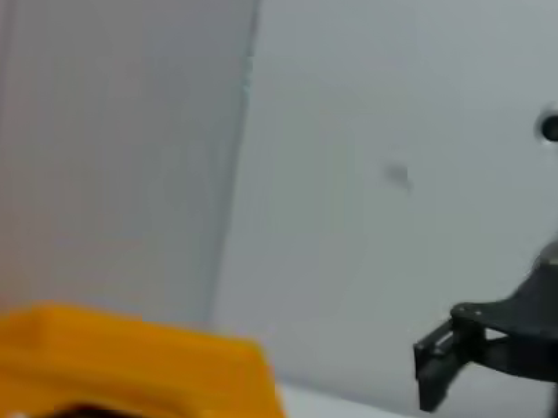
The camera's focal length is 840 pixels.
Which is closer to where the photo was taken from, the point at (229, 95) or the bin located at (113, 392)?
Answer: The bin located at (113, 392)
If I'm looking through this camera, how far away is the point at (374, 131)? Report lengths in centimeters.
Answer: ~95.6 cm
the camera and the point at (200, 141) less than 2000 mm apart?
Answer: Yes
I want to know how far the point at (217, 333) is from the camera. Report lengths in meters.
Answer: ~1.021 m
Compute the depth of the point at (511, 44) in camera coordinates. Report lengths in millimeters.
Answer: ~907 mm
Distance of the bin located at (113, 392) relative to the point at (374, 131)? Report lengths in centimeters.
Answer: ~51.9 cm
